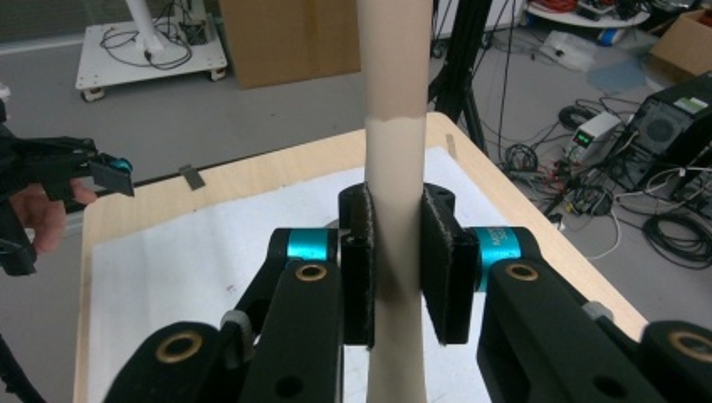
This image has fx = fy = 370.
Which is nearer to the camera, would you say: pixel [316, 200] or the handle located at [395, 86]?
The handle located at [395, 86].
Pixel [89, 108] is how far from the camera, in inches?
65.2 in.
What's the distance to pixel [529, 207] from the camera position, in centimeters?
52.9 cm.
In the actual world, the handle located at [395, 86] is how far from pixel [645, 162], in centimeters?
167.5 cm.
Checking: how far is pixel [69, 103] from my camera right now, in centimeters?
167.6 cm.
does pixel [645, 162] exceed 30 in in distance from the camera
Yes.
